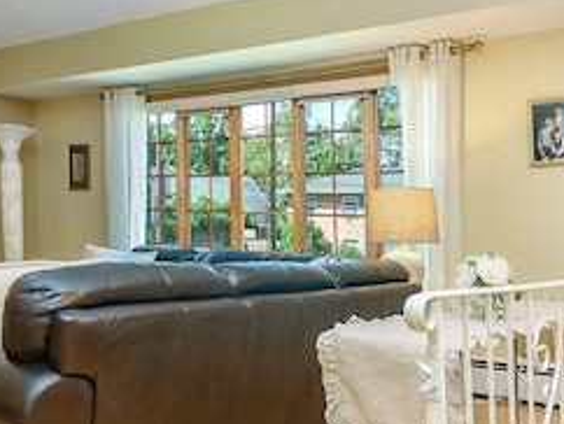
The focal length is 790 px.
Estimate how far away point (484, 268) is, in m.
2.559
